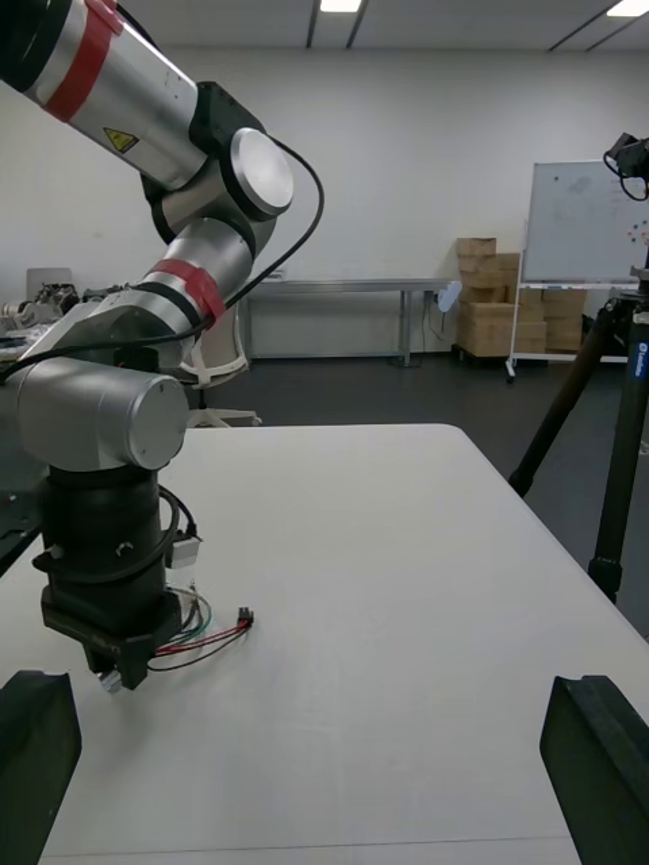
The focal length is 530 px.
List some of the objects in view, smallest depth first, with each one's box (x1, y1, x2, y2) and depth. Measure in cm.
1. black tripod: [510, 257, 649, 603]; 96.4 cm
2. white office chair: [181, 310, 262, 428]; 301.7 cm
3. whiteboard: [522, 161, 649, 285]; 435.0 cm
4. brown cardboard box: [544, 289, 587, 320]; 486.5 cm
5. brown cardboard box: [546, 318, 583, 351]; 495.4 cm
6. brown cardboard box: [457, 304, 546, 357]; 496.1 cm
7. brown cardboard box: [496, 253, 521, 278]; 503.7 cm
8. brown cardboard box: [457, 238, 496, 257]; 512.9 cm
9. brown cardboard box: [458, 255, 500, 274]; 516.7 cm
10. grey metal table: [243, 278, 454, 366]; 522.2 cm
11. brown cardboard box: [461, 287, 506, 304]; 524.2 cm

